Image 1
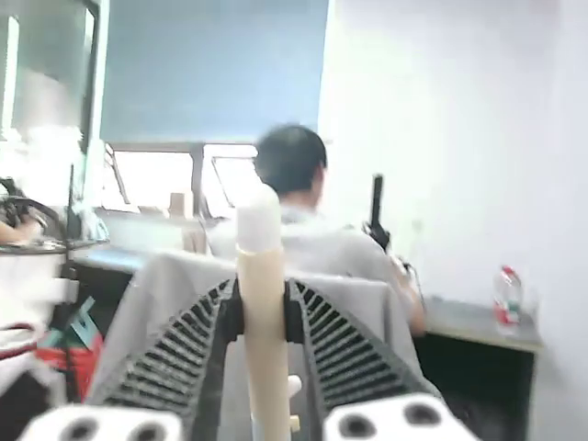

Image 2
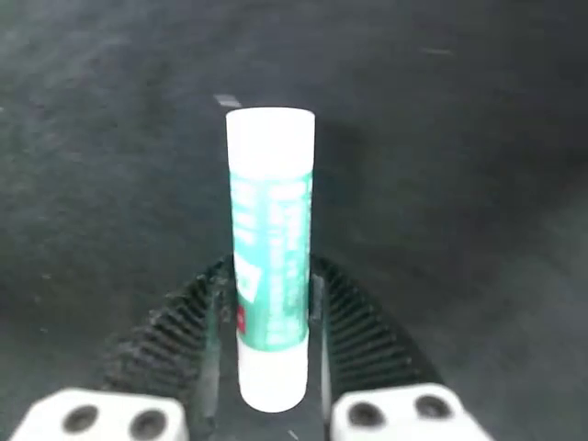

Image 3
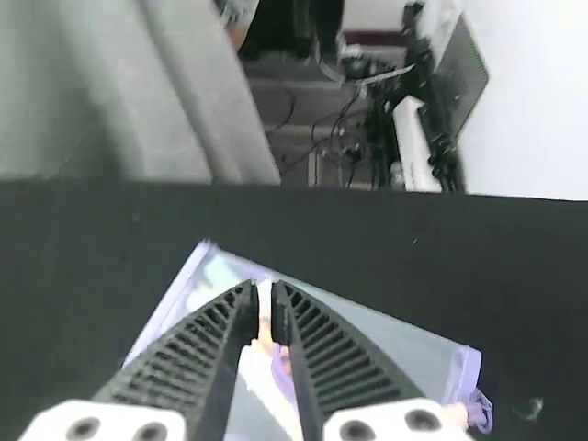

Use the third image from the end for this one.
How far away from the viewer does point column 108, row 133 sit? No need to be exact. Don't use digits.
Two hundred sixty-six centimetres
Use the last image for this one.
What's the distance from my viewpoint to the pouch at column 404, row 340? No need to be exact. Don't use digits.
Twenty-nine centimetres
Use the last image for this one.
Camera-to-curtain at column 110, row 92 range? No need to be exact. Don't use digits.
Forty-six centimetres
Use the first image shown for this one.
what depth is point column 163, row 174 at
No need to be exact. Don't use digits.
Two hundred forty-five centimetres
